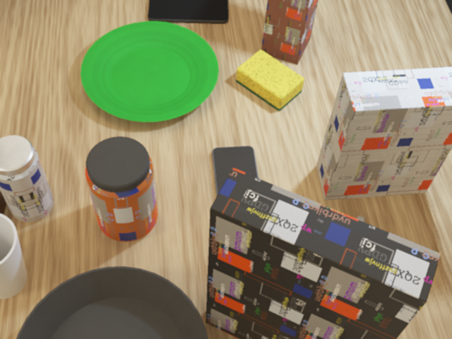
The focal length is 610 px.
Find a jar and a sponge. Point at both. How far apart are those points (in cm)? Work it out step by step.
Jar: pixel (122, 188), depth: about 76.0 cm
Sponge: pixel (270, 80), depth: about 101.8 cm
Gap across the image: about 26.7 cm
Depth gap = 101.8 - 76.0 = 25.8 cm
Total distance = sqrt(gap across the image^2 + depth gap^2) = sqrt(26.7^2 + 25.8^2) = 37.1 cm
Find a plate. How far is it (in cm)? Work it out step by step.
Position in the image: (149, 71)
Edges: (80, 71), (218, 71)
Size in the image = 218 - 80 = 138 px
Actual size: about 23.4 cm
Distance from the camera = focal length * actual size / size in the image = 610 * 23.4 / 138 = 103.4 cm
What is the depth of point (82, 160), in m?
0.952
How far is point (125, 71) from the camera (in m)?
1.056
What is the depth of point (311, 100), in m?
1.042
